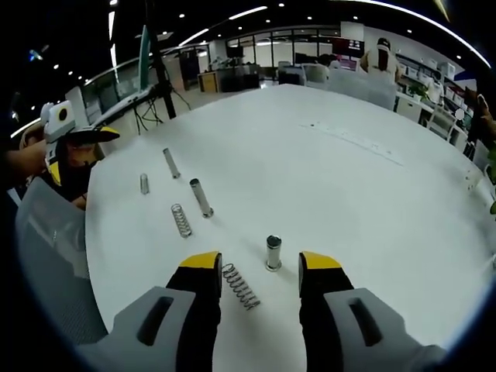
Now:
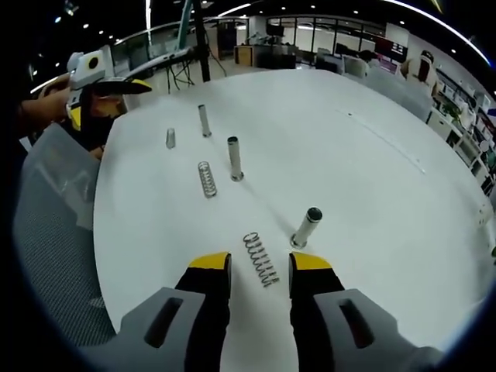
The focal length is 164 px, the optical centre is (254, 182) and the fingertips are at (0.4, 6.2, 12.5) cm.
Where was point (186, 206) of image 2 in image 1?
[167, 248]
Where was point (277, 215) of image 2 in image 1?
[249, 244]
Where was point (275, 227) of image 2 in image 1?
[249, 256]
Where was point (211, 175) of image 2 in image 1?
[185, 216]
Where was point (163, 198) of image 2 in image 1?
[146, 243]
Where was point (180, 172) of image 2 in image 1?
[157, 216]
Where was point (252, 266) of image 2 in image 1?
[233, 293]
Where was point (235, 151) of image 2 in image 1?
[199, 192]
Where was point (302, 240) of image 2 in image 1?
[275, 263]
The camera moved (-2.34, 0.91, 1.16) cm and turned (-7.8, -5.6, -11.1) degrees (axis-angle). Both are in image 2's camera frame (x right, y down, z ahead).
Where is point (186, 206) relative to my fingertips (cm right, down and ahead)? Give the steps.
In image 1: (167, 248)
Lens distortion: too large to triangulate
Depth: about 17.8 cm
Right of the camera: about -7.9 cm
Down from the camera: about 2.8 cm
From the fingertips = (right, down, depth) - fingertips = (-7.9, 2.8, 17.8) - (0.4, 6.2, 12.5) = (-8.3, -3.4, 5.3) cm
Between the fingers? no
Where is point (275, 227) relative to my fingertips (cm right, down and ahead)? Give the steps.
In image 1: (249, 256)
Lens distortion: too large to triangulate
Depth: about 16.2 cm
Right of the camera: about 2.1 cm
Down from the camera: about 4.6 cm
From the fingertips = (right, down, depth) - fingertips = (2.1, 4.6, 16.2) - (0.4, 6.2, 12.5) = (1.7, -1.6, 3.7) cm
Between the fingers? no
